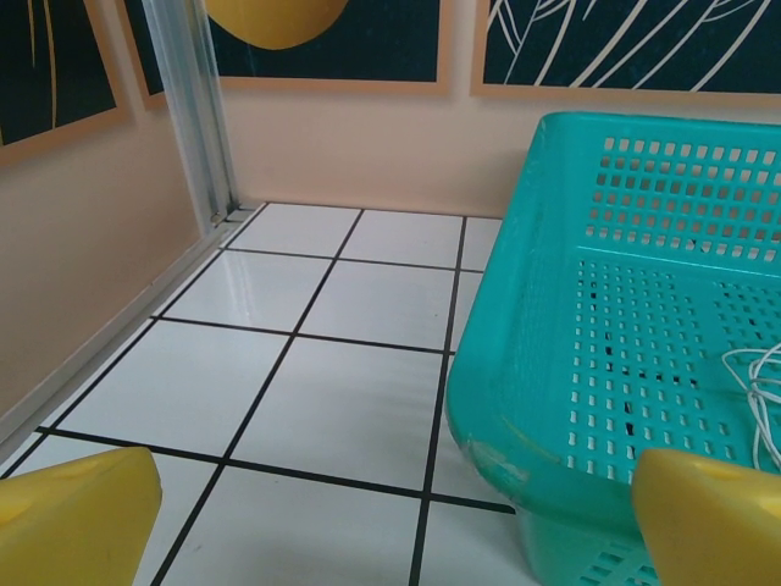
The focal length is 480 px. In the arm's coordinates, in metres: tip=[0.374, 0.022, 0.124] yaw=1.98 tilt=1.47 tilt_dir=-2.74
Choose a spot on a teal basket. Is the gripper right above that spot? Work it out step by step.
Teal basket: pixel (632, 269)
Spot straight below the gripper: below the picture
Gap right in the picture ≈ 0.186 m
Gap up in the picture ≈ 0.264 m
Picture right, in the arm's axes = (cos(yaw), sin(yaw)) = (cos(1.98), sin(1.98)) = (-0.398, 0.917)
Picture up, in the arm's axes = (-sin(yaw), cos(yaw)) = (-0.917, -0.398)
Move = gap right × picture right + gap up × picture up = 0.186 × (-0.398, 0.917) + 0.264 × (-0.917, -0.398) = (-0.316, 0.065) m
New position = tip + move = (0.374, 0.022) + (-0.316, 0.065) = (0.058, 0.087) m
Length of the move = √((-0.316)² + 0.065²) = 0.323 m
Lined up (within 0.02 m)? 0.323 ≥ 0.02, so no
